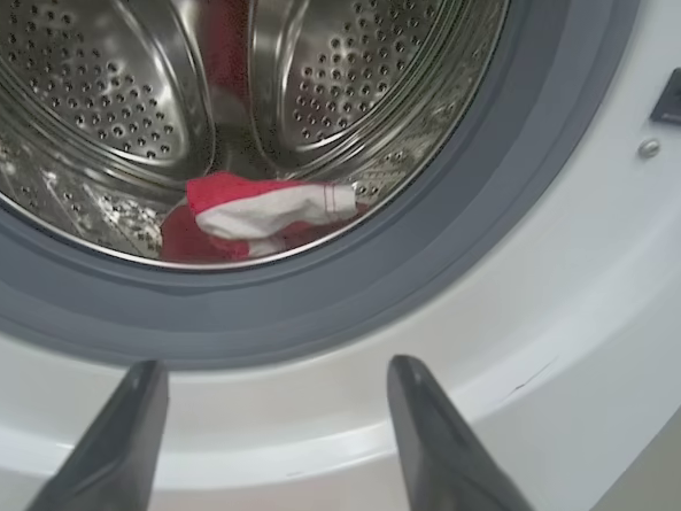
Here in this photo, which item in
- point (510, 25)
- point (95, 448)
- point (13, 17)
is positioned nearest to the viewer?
point (95, 448)

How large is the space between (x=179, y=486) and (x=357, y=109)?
0.42 meters

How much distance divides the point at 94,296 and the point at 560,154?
0.23 metres

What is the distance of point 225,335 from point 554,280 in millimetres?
170

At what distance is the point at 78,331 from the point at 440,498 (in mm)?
238

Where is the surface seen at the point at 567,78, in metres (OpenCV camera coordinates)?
(0.088, -0.068, 0.238)

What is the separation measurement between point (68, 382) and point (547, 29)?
0.913 ft

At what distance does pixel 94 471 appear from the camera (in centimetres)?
7.3

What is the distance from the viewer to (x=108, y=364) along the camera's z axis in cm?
27.8

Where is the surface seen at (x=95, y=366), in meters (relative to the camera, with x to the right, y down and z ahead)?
(-0.129, 0.059, 0.279)

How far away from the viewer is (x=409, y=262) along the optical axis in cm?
27.9

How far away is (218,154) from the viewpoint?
1.967 ft

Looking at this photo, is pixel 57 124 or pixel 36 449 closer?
pixel 36 449

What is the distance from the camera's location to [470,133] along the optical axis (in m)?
0.28

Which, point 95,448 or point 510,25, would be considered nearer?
point 95,448

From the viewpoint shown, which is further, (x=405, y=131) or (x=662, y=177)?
(x=405, y=131)

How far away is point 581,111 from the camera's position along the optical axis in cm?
24.6

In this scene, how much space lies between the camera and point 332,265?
31.7 cm

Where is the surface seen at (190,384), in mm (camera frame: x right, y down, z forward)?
(-83, 72, 297)

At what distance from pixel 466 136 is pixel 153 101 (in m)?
0.39

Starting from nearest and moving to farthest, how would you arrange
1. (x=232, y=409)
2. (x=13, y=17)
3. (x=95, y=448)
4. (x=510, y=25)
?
(x=95, y=448)
(x=510, y=25)
(x=232, y=409)
(x=13, y=17)

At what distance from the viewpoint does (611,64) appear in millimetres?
239

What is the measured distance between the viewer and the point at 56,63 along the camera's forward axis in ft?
1.77
